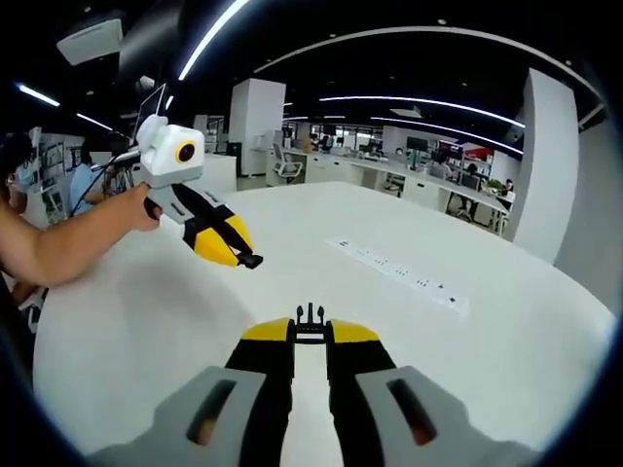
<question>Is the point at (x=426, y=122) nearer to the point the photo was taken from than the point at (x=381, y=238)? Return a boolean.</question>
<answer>False</answer>
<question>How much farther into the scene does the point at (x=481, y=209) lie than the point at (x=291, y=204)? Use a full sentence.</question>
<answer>The front-to-back separation from the point at (x=291, y=204) back to the point at (x=481, y=209) is 8.0 feet.</answer>
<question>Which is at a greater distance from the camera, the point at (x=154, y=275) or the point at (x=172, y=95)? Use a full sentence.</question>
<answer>Depth comparison of the point at (x=154, y=275) and the point at (x=172, y=95): the farther is the point at (x=172, y=95).</answer>
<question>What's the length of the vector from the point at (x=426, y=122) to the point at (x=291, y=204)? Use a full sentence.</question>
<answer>The straight-line distance between the point at (x=426, y=122) and the point at (x=291, y=204) is 18.8 feet.</answer>
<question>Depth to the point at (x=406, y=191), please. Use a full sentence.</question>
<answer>Looking through the camera, the point at (x=406, y=191) is about 6.9 feet away.</answer>
